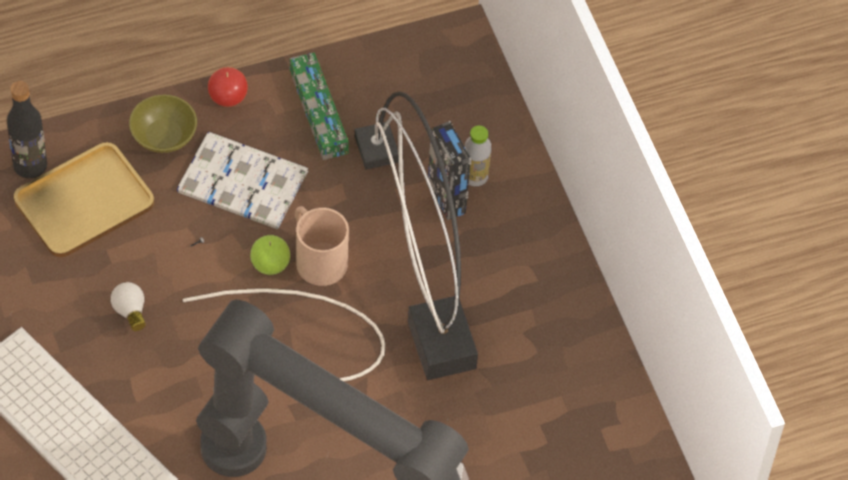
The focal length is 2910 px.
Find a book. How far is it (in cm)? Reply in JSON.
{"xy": [242, 180], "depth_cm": 507.4}
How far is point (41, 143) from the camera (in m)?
5.007
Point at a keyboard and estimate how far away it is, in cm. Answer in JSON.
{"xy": [67, 419], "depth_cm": 480.2}
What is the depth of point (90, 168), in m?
5.083
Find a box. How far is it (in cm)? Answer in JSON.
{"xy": [453, 169], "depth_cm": 492.3}
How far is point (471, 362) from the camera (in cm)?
487.4
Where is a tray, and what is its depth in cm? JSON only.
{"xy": [83, 199], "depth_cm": 504.8}
